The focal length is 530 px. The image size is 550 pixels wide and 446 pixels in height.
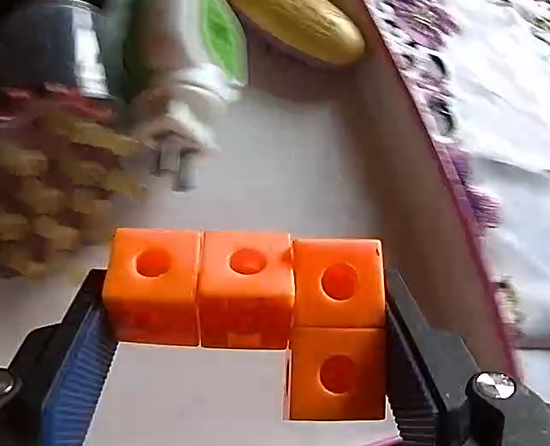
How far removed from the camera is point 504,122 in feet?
0.98

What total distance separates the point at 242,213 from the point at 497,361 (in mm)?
115

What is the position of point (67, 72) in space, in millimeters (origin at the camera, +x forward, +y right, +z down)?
(164, -71, -50)

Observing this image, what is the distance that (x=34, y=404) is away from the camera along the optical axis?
0.07 m

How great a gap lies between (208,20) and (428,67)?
15.6 cm

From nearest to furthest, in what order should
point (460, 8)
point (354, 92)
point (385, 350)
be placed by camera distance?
point (385, 350)
point (354, 92)
point (460, 8)

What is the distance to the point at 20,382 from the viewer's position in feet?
0.25

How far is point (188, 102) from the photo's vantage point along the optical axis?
181mm

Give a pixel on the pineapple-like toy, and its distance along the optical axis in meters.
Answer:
(46, 194), 0.136 meters

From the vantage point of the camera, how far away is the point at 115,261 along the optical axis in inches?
4.29

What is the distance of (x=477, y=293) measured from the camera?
194 millimetres

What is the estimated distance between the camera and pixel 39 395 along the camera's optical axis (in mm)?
75

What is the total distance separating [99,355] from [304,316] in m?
0.04

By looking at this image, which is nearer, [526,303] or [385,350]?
[385,350]

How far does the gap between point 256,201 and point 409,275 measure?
0.07 metres

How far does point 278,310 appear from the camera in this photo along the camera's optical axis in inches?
4.21

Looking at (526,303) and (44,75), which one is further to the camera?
(526,303)

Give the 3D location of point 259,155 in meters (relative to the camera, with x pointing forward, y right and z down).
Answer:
(0.222, -0.006, -0.029)
